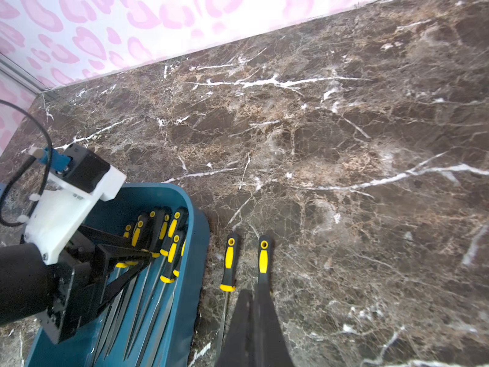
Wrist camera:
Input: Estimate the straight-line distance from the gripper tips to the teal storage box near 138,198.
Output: 9.4 inches.
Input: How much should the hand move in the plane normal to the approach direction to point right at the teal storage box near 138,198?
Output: Left by 5.9 inches, then down by 2.1 inches.
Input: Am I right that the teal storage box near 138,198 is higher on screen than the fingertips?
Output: Yes.
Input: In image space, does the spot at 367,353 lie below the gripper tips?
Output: Yes.
